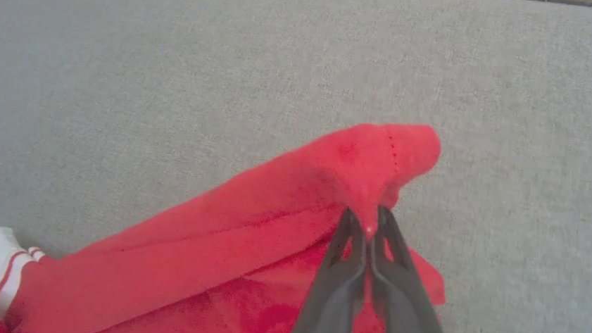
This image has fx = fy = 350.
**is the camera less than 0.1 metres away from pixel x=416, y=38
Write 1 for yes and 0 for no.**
0

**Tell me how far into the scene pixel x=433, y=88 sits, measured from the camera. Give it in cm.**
About 24.5 centimetres.

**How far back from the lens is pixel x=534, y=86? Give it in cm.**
About 22.2 centimetres.

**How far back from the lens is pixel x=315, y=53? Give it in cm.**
About 29.3 centimetres.

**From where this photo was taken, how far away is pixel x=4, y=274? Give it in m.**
About 0.259 metres.

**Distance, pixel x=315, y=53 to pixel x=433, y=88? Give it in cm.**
About 10.3 centimetres.

